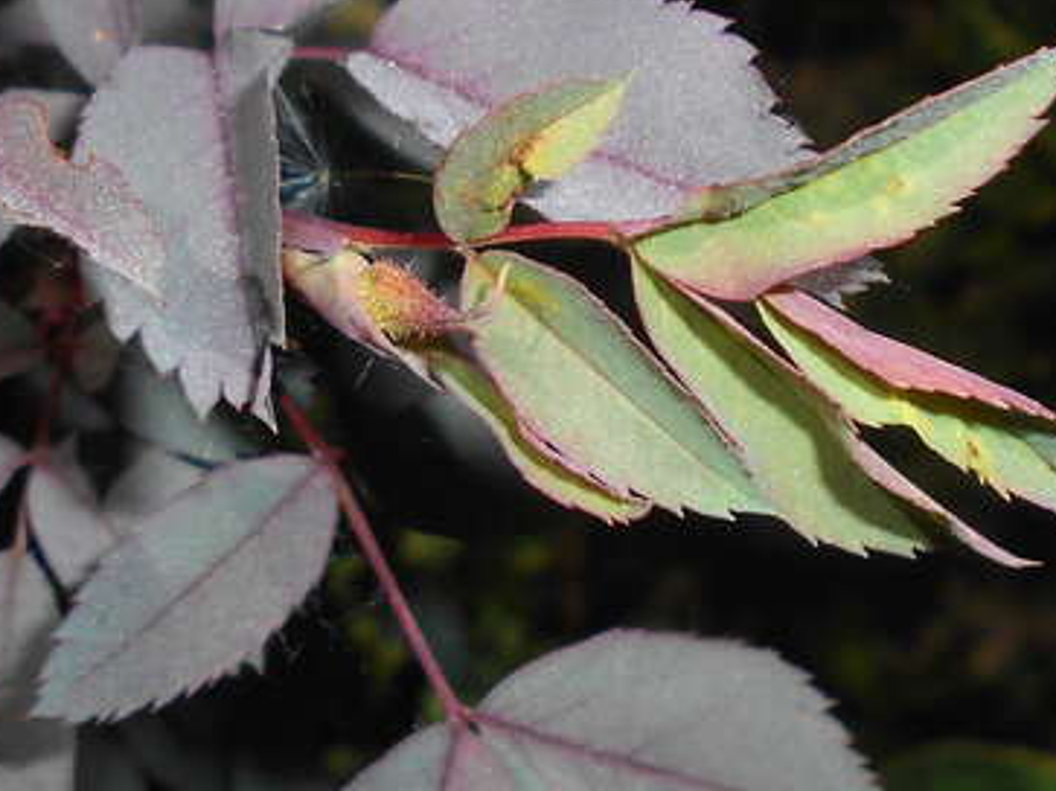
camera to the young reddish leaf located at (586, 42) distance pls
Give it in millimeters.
It's about 135 millimeters away.
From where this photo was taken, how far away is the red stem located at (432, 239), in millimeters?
I'd estimate 131 millimeters.
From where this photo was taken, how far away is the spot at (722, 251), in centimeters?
About 12 centimeters from the camera.
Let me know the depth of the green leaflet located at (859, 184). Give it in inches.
Roughly 5 inches.
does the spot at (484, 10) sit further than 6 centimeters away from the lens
yep
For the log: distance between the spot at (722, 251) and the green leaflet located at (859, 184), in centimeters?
Just about 1 centimeter.
